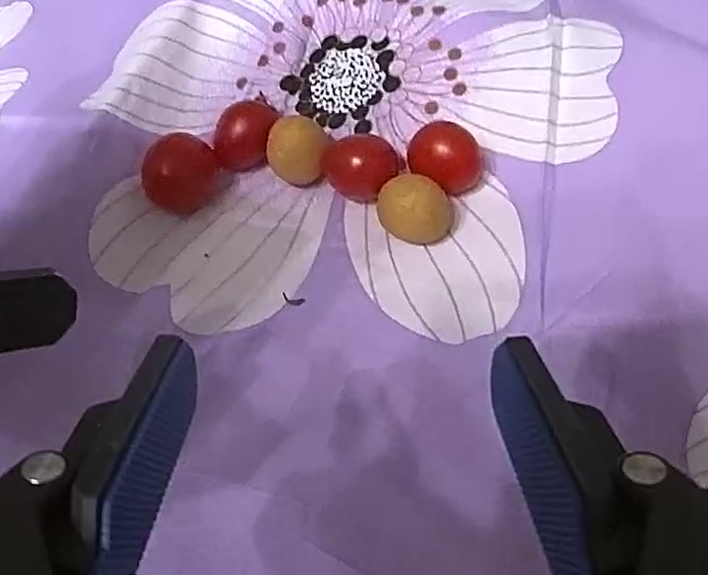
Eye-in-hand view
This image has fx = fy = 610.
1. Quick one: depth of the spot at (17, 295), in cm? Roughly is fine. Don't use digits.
Twelve centimetres
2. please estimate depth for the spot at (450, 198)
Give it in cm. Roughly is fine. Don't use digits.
Twenty-three centimetres
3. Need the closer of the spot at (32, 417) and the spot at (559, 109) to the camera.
The spot at (32, 417)
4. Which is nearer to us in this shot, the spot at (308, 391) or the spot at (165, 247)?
The spot at (308, 391)
